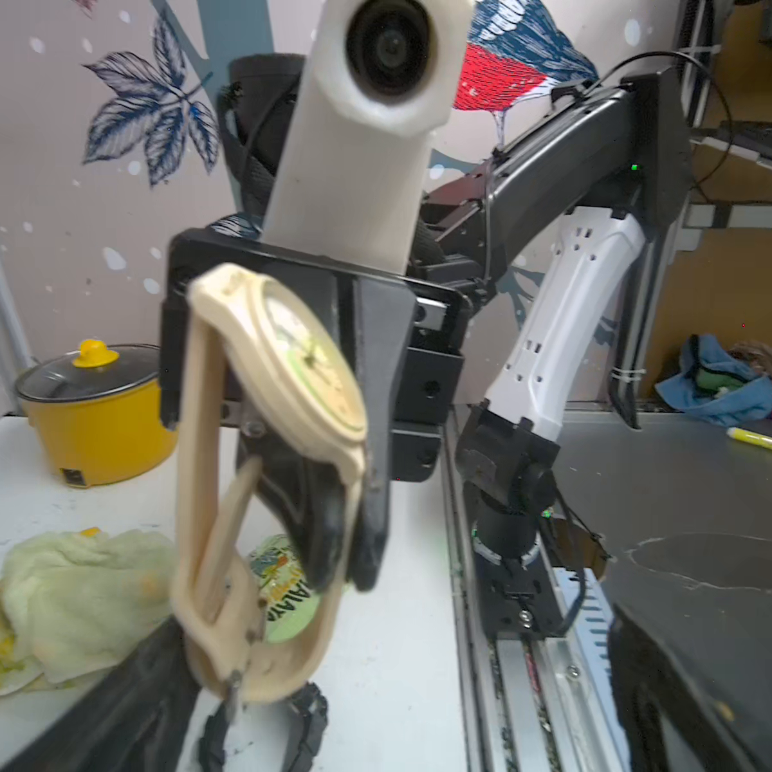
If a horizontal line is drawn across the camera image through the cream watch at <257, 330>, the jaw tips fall below it.
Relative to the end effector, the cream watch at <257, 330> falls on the left.
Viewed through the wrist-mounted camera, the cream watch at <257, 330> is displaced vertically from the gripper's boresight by 0.07 m up.
